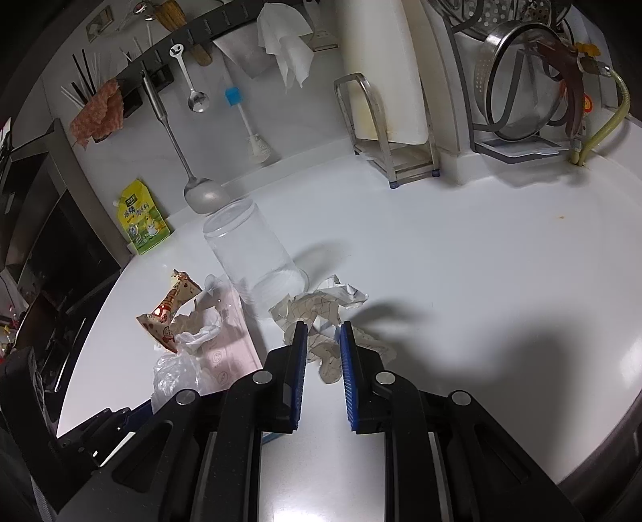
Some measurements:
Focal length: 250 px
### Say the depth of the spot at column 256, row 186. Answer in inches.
20.3 inches.

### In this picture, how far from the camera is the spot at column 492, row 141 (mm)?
227 millimeters.

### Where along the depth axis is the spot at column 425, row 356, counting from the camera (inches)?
5.8 inches.

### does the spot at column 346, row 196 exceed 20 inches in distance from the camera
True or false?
False.

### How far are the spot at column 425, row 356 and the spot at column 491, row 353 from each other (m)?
0.047 meters.

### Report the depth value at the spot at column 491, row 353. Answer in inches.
5.1 inches.

